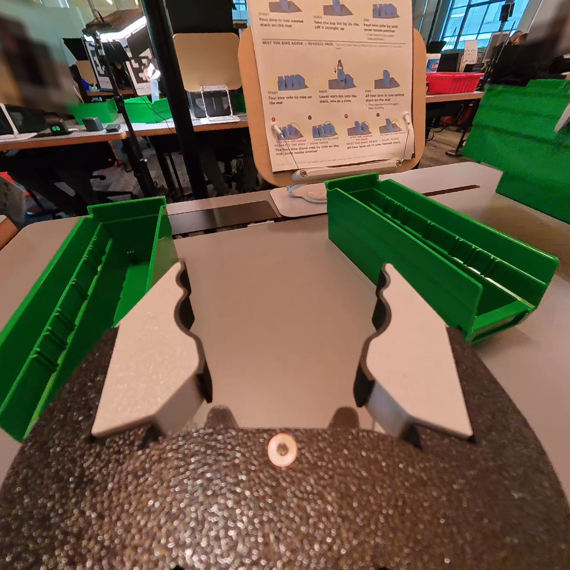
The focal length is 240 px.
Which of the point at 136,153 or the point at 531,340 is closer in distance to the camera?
the point at 531,340

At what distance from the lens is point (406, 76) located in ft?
1.428

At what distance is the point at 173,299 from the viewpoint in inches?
3.89

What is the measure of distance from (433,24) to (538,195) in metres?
7.091

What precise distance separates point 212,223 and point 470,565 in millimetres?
537

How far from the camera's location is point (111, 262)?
13.76 inches

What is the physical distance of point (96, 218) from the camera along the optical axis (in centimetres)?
35.1

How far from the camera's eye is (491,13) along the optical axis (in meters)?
4.744

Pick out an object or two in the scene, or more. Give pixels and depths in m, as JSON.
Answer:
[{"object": "grey table", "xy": [277, 292], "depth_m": 0.352}, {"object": "black pole", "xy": [171, 90], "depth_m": 0.616}, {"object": "stand", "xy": [332, 173], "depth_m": 0.425}]

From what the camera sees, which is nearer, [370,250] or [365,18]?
[370,250]

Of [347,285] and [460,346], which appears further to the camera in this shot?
[347,285]

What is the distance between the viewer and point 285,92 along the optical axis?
395 mm

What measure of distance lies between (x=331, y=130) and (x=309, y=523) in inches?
19.80

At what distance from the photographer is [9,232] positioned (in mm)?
490

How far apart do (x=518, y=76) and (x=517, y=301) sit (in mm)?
3969

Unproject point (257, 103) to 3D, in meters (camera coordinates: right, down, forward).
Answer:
(-0.044, -0.294, 0.390)

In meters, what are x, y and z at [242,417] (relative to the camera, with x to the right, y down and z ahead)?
(-0.040, 0.126, 0.229)

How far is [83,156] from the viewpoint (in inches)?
61.33
